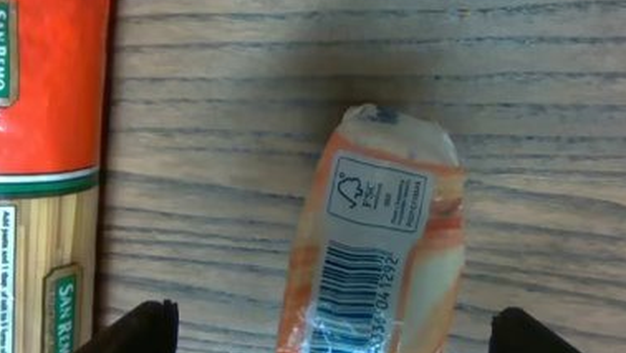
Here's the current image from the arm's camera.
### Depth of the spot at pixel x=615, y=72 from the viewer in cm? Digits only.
13.3

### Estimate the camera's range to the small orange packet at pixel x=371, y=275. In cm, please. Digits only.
9.6

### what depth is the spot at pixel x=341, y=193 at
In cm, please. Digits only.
9.3

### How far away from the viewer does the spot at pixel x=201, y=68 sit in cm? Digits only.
14.5

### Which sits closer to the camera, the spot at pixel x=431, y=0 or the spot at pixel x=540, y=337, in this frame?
spot at pixel x=540, y=337

